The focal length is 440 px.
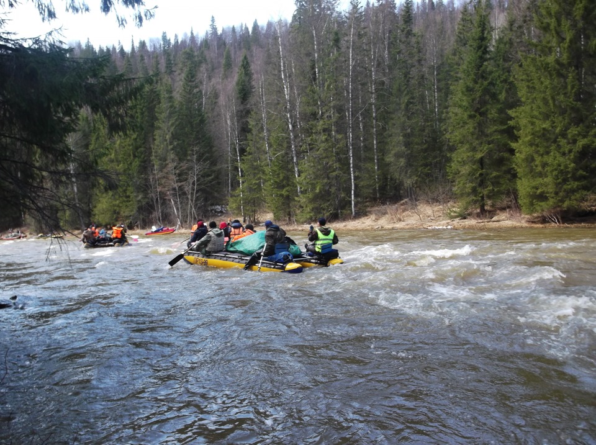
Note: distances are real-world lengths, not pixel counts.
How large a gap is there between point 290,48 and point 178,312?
23.1 meters

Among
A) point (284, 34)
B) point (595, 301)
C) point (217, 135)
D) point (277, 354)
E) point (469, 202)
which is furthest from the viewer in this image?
point (217, 135)

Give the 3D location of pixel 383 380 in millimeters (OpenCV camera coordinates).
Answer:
(925, 1715, 4730)

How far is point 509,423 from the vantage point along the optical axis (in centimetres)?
379

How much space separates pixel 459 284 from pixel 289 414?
5925mm

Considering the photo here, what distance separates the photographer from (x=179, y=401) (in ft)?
14.6

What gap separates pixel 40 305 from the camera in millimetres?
8992

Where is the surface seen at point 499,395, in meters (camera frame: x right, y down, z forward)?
(1.98, 1.70, 4.30)

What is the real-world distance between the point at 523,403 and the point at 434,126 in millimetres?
29001

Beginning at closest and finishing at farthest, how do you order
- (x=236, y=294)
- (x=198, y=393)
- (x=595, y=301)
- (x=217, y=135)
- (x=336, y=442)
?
(x=336, y=442) < (x=198, y=393) < (x=595, y=301) < (x=236, y=294) < (x=217, y=135)

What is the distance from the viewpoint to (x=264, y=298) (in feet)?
29.0

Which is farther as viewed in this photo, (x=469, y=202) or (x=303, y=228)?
(x=303, y=228)

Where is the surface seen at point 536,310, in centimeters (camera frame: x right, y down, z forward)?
(376, 139, 687)

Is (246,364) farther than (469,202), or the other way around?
(469,202)

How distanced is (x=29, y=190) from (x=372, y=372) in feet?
13.4

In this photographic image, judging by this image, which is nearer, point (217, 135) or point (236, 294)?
point (236, 294)

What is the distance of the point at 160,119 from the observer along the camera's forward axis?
1535 inches

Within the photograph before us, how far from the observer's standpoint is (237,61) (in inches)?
2785

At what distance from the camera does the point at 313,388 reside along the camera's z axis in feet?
15.2

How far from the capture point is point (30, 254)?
21297 millimetres

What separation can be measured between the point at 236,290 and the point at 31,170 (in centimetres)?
564

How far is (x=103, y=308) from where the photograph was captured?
28.4ft

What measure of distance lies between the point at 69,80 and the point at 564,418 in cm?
572
